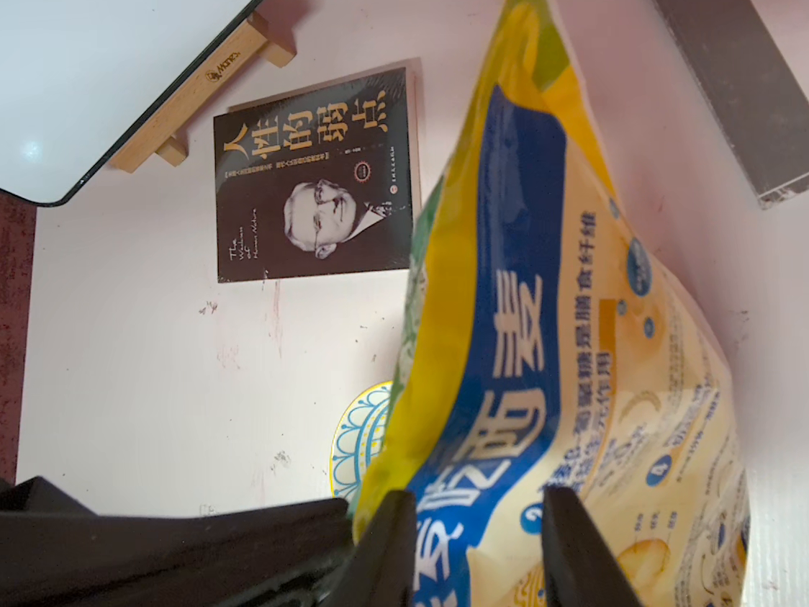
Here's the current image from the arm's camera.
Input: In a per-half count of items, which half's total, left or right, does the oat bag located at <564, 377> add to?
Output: Right
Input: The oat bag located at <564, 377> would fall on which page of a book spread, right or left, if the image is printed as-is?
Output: Right
